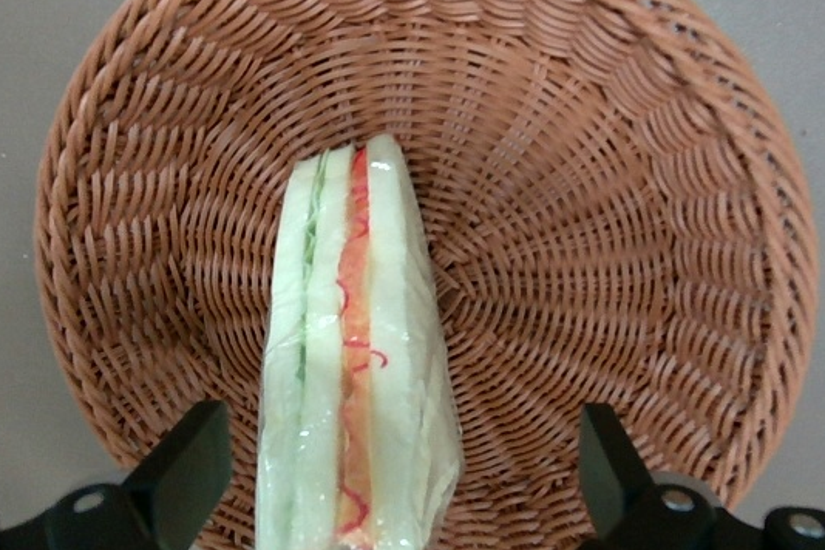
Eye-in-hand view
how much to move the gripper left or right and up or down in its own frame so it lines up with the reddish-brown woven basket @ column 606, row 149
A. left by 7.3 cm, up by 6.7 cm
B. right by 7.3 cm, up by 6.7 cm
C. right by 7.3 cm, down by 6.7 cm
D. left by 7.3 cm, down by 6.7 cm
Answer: B. right by 7.3 cm, up by 6.7 cm
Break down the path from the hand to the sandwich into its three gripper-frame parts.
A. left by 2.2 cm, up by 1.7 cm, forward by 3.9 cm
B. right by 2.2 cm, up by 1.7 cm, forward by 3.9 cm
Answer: A. left by 2.2 cm, up by 1.7 cm, forward by 3.9 cm
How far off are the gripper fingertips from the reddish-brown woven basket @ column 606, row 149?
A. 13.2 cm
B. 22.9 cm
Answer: A. 13.2 cm
